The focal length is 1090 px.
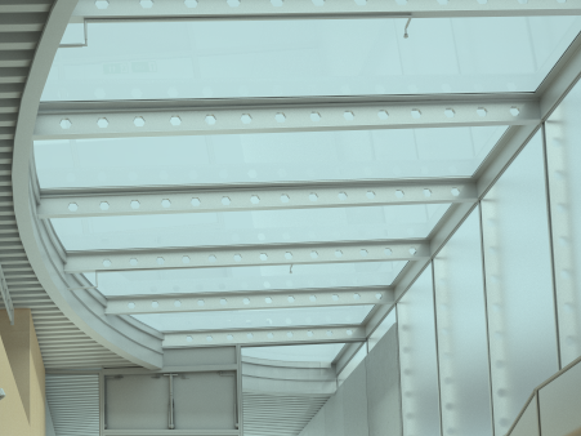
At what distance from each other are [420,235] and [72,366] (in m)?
5.51

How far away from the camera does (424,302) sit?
539 inches

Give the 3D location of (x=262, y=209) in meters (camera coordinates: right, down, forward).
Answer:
(-0.29, -0.06, 11.55)

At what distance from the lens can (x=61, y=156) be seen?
10509 millimetres

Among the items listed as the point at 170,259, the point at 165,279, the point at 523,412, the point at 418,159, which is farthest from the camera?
the point at 165,279

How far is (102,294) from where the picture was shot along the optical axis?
1425 centimetres

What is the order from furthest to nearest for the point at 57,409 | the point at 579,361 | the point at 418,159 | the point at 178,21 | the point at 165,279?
the point at 57,409
the point at 165,279
the point at 418,159
the point at 178,21
the point at 579,361

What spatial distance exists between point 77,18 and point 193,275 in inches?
243

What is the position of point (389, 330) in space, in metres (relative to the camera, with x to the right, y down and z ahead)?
(1.36, 1.51, 15.16)

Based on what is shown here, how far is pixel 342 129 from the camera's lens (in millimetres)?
10074

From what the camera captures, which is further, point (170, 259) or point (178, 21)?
point (170, 259)

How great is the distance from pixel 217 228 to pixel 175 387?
4126mm

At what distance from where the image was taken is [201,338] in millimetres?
16185

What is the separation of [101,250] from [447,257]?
12.9 ft

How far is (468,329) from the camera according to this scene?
39.3 ft

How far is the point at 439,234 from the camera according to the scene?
13.2m

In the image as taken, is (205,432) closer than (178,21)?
No

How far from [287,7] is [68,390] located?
8.73 m

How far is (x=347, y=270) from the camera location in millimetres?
14295

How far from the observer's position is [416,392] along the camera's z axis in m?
13.8

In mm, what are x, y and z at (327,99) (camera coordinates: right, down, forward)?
(315, -946, 10037)

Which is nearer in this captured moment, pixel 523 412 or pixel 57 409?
pixel 523 412

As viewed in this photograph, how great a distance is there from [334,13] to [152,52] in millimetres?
1503
